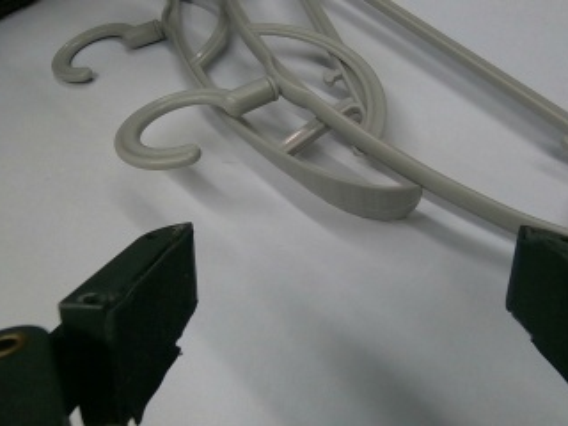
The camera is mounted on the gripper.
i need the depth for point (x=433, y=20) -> 0.260m.
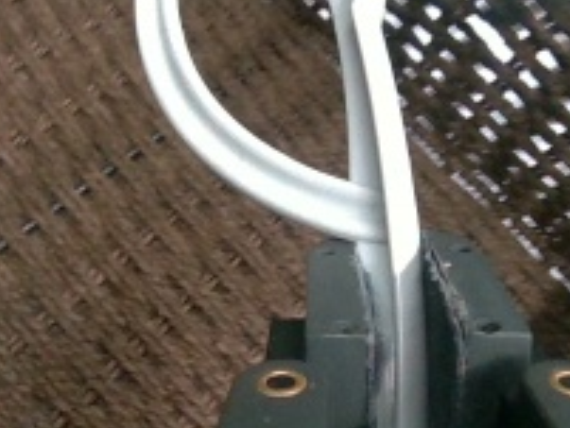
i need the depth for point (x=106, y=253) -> 0.210m.
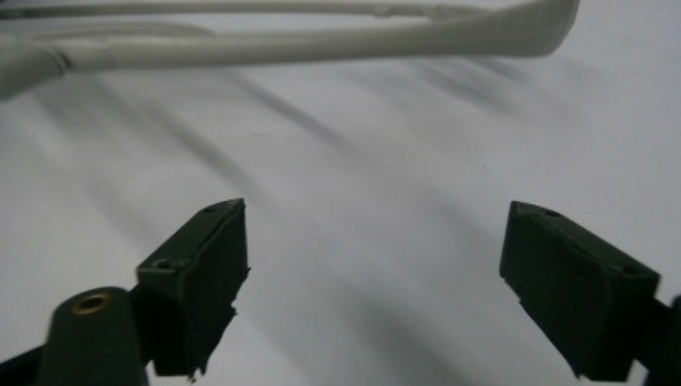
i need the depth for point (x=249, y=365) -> 0.140m.
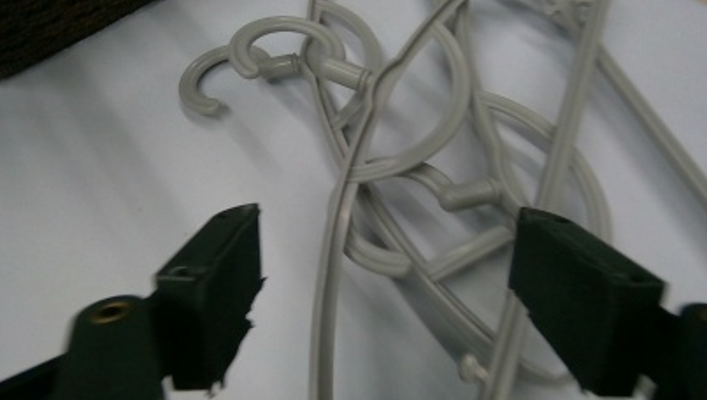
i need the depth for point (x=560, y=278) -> 0.080m.
